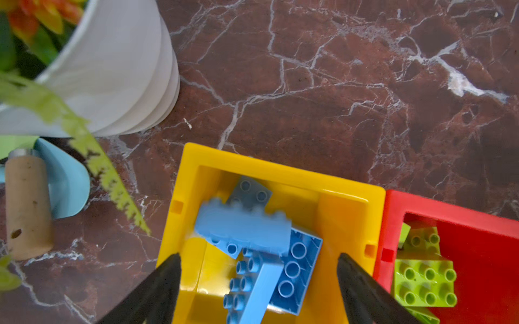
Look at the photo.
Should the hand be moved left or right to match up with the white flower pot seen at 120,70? left
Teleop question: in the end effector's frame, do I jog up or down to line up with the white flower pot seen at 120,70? up
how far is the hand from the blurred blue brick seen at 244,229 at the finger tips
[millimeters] roughly 36 mm
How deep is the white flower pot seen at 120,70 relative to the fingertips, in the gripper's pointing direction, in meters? roughly 0.040 m
